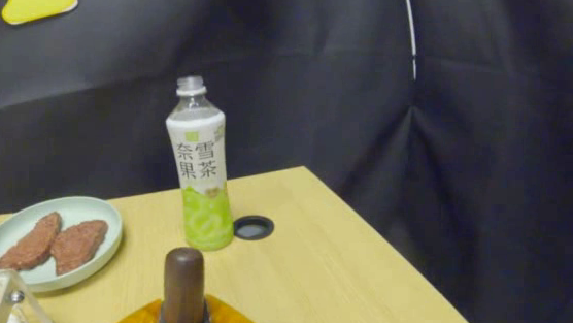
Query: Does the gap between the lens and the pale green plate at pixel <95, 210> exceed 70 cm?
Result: No.
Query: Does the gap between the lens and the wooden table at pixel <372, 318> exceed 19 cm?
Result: Yes.
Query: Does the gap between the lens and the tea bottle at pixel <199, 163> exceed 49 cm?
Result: No.
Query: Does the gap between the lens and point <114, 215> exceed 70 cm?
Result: No.
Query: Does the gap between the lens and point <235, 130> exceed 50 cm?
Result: Yes.
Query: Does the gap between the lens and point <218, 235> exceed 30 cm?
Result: Yes.
